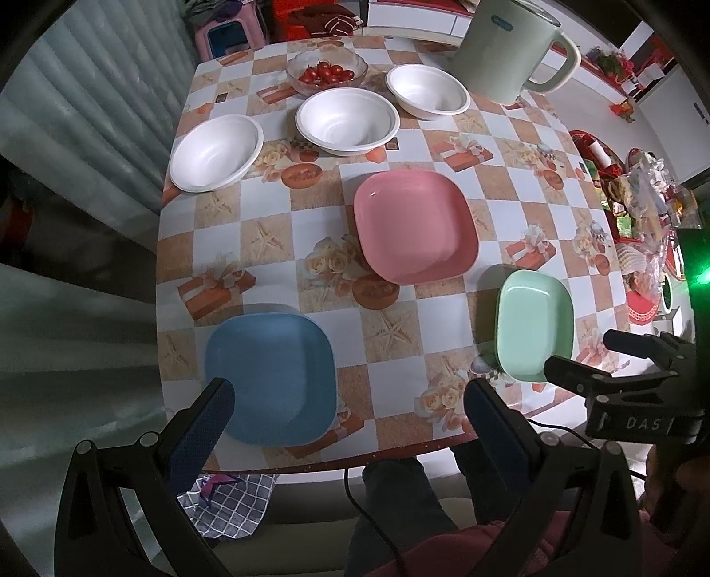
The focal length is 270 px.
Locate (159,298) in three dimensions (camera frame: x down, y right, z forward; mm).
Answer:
(-3, -215, 252)

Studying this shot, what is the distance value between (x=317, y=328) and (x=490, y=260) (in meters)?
0.206

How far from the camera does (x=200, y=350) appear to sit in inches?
9.82

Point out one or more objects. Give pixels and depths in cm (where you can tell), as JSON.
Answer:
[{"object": "green plate", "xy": [535, 323], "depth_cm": 27.3}, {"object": "blue plate", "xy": [271, 378], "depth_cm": 25.1}, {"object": "checked cloth", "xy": [230, 502], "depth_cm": 51.6}, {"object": "pink plate", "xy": [414, 227], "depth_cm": 27.7}, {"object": "pale green kettle", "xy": [510, 45]}]

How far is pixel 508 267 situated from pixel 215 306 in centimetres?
33.0

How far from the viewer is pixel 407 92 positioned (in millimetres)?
304

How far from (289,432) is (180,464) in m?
0.203

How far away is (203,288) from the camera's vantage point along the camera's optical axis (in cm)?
25.6

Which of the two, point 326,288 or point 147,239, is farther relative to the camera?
point 147,239

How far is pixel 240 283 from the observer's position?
0.853 ft

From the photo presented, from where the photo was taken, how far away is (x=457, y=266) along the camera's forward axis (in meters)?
0.274

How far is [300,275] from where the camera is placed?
26.5cm

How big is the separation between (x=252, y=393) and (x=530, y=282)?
0.336 meters

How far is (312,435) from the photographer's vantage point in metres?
0.240

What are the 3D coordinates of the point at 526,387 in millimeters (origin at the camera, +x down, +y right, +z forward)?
(104, 212, 268)

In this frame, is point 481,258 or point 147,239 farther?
point 147,239

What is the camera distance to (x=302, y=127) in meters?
0.255
